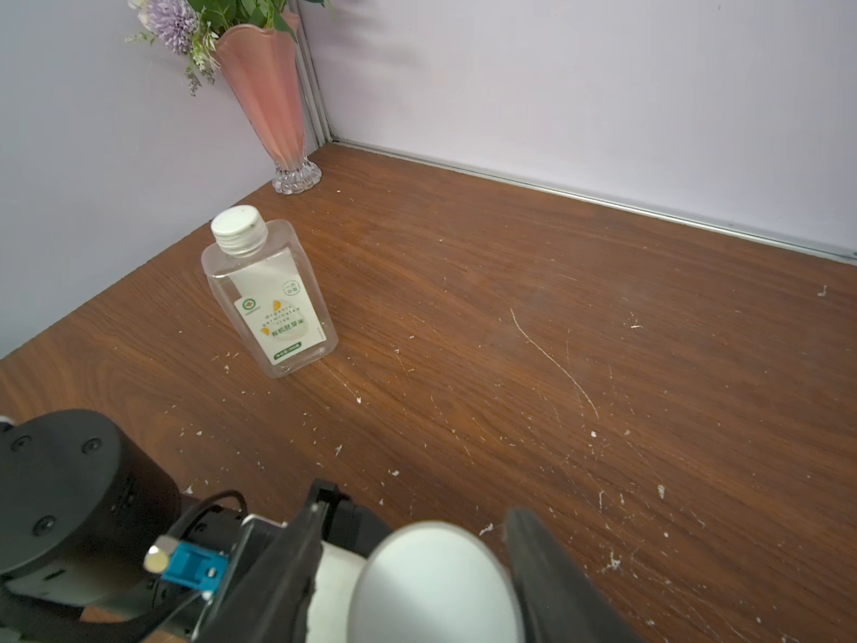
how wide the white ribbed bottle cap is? About 1.6 inches.
